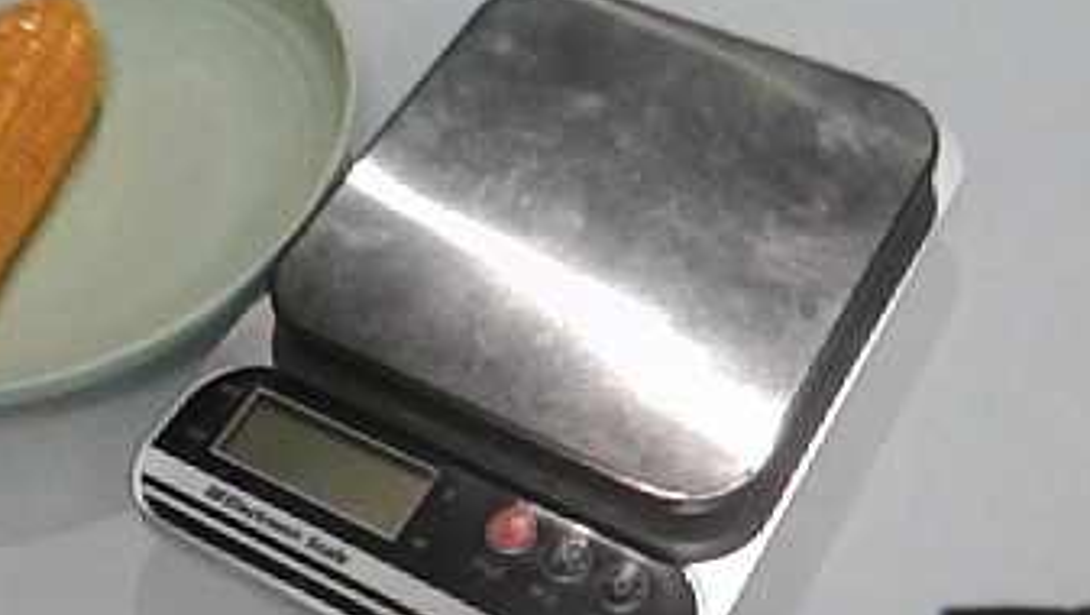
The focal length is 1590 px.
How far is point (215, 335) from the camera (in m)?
0.437
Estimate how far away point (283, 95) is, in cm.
48.6
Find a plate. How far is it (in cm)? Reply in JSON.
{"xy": [215, 147], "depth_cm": 47.8}
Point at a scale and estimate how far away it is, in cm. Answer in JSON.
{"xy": [509, 422], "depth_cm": 37.1}
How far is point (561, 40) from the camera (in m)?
0.447
